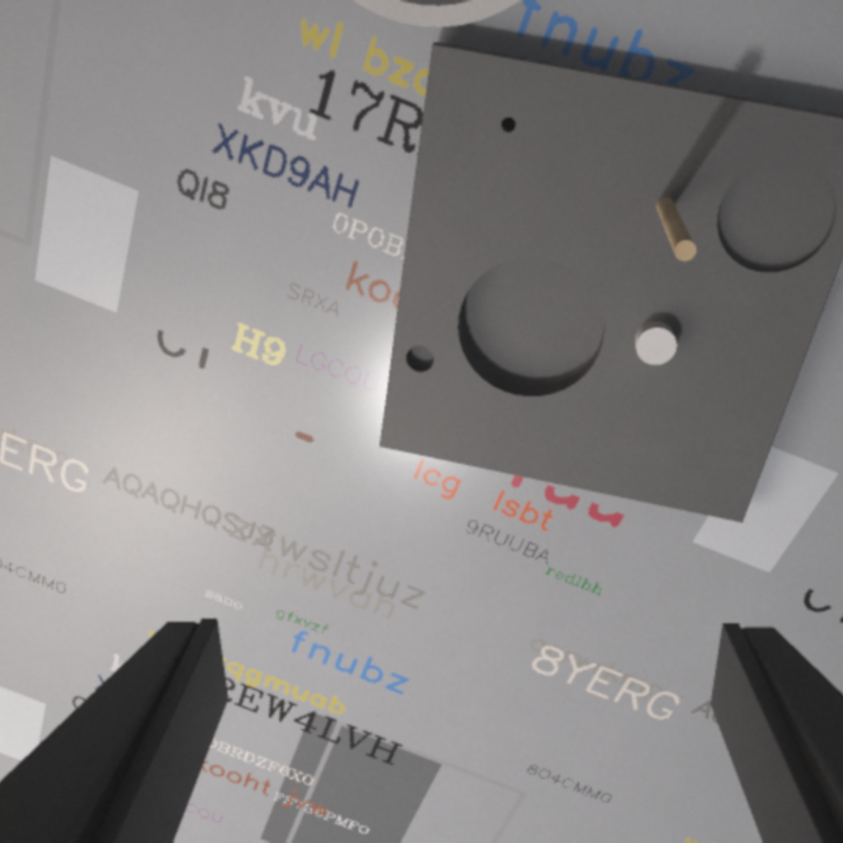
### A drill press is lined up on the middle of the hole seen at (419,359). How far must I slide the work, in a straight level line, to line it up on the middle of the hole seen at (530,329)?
Approx. 0.038 m

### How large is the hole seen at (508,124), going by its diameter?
Approx. 0.004 m

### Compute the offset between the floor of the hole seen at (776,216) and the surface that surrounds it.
Approx. 0.003 m

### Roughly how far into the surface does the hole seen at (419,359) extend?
Approx. 0.005 m

